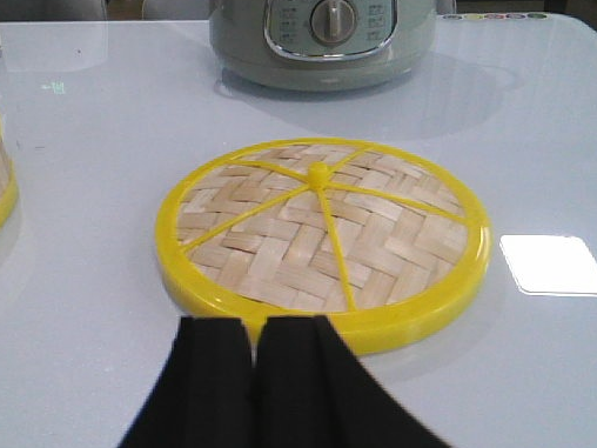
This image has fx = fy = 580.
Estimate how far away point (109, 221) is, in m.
0.43
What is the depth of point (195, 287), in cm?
33.3
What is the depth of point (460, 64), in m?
0.67
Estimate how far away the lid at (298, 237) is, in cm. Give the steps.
True size ≈ 20.9 cm
Endpoints: (157, 217), (485, 265)
Apparent size = √((485 − 157)² + (265 − 217)²) = 331 px
Distance from the camera = focal length × true size / apparent size = 580 × 20.9 / 331 = 36.6 cm
